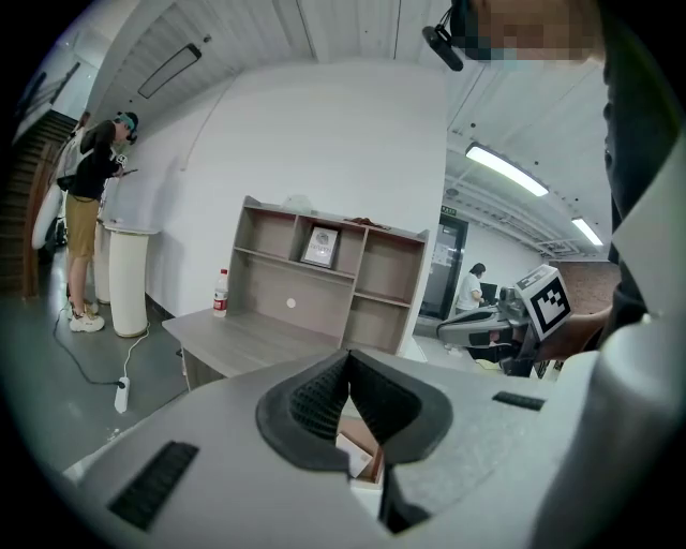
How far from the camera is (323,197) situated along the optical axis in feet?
2.533

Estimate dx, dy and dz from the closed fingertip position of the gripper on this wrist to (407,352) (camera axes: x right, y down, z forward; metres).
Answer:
(0.478, 0.567, 1.004)

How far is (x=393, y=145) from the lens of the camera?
723 millimetres

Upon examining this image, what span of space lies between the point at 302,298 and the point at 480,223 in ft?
13.801

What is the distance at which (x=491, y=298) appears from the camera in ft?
7.449

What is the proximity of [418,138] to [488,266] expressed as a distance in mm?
3870

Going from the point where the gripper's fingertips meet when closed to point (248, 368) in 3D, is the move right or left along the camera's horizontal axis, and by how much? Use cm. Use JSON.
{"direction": "left", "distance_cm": 30.6}

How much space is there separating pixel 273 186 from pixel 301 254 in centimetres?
43.3

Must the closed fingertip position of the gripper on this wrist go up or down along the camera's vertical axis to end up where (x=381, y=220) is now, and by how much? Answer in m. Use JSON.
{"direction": "up", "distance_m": 0.301}

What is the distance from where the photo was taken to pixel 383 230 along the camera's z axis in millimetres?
637

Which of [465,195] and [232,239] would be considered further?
[465,195]

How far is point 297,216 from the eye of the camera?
2.152 feet

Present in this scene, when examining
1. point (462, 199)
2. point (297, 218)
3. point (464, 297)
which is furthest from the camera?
point (462, 199)

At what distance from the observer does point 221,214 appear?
32.66 inches

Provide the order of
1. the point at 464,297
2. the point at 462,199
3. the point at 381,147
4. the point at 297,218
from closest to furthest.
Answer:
1. the point at 297,218
2. the point at 381,147
3. the point at 464,297
4. the point at 462,199

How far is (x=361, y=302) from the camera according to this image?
771 millimetres

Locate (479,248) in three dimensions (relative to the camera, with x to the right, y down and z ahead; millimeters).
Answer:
(3145, -536, 3094)

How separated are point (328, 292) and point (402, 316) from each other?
0.365 meters

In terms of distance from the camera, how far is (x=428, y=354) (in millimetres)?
2315

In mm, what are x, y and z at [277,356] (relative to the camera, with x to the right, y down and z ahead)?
(-242, 308, 519)

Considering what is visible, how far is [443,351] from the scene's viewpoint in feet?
8.129

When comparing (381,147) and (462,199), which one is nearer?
(381,147)

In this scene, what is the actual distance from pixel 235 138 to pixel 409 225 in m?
1.281

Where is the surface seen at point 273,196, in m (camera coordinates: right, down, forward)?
(-0.382, -0.406, 0.795)

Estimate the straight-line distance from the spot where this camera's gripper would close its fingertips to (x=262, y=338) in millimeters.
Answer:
645

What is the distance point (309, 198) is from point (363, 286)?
524 mm

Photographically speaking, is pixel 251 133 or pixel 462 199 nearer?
pixel 251 133
